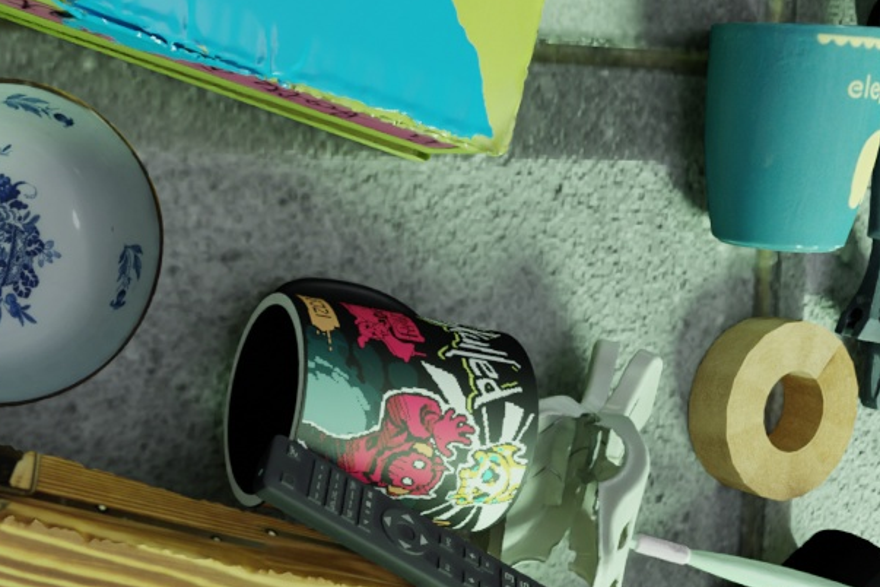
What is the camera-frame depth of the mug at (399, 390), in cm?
53.7
